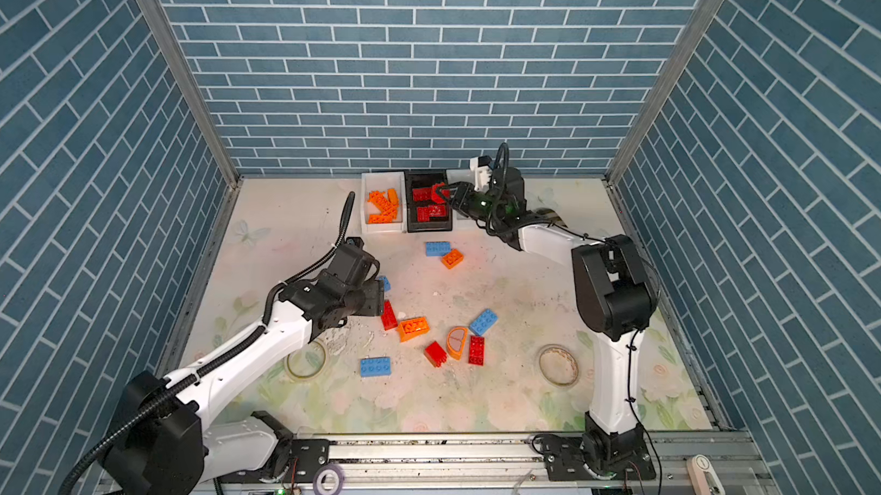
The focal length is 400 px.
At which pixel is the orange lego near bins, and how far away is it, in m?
(453, 258), 1.033 m
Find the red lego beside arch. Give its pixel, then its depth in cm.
(476, 354), 87.0 cm
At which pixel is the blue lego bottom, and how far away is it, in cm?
(379, 366), 85.3 cm
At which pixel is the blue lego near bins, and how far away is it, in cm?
(440, 248), 104.7 cm
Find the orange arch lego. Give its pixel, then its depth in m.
(456, 335), 0.883 m
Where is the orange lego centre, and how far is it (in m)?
(408, 329), 0.895 m
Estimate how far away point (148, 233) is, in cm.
87.4
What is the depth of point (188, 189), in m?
1.03
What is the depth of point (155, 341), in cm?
89.9
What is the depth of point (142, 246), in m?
0.85
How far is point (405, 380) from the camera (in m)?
0.85
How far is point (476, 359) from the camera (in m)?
0.87
